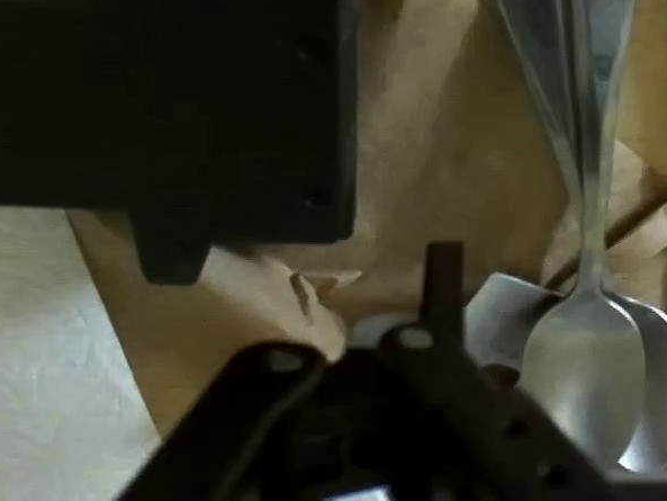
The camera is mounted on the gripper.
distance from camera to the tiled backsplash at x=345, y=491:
Not found
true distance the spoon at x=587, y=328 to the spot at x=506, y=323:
2.3 centimetres
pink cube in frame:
No
